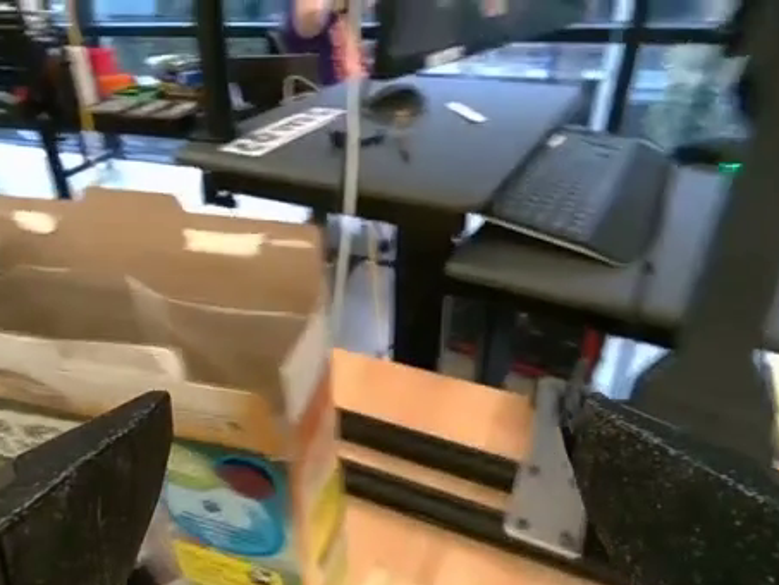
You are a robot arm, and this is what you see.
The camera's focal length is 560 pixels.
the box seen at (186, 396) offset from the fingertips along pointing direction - 31 mm
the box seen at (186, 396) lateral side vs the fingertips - left
